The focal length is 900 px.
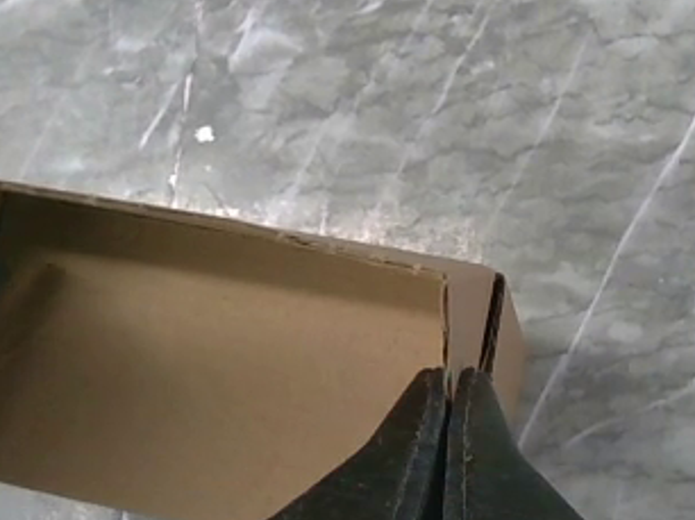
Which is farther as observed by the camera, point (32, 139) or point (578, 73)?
point (32, 139)

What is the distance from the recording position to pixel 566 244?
270 mm

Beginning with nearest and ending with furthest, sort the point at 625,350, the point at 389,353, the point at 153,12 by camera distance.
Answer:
the point at 389,353
the point at 625,350
the point at 153,12

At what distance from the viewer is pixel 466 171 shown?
0.28 metres

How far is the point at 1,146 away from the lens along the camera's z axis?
0.33 metres

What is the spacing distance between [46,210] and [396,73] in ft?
0.44

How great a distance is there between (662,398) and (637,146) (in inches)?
3.07

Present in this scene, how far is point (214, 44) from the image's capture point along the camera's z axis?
311mm

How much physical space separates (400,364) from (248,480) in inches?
1.49

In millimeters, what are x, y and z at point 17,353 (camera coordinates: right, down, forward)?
(-66, 19, 193)

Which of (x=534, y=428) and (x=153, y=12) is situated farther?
(x=153, y=12)

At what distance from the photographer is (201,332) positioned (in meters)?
0.18

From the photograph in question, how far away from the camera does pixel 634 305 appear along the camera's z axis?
0.861 feet

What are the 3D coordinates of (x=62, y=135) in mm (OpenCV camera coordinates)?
(-95, -42, 322)

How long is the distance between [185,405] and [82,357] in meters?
0.02

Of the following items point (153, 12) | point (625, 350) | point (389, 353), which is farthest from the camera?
point (153, 12)

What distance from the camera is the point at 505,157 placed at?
0.28m

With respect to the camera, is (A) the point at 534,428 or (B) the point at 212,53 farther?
(B) the point at 212,53

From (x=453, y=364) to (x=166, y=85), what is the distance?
197 mm

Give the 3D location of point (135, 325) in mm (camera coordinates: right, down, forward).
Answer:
(-42, 13, 187)

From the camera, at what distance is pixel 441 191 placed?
0.28m

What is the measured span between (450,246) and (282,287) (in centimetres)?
11.0

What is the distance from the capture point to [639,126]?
268 millimetres
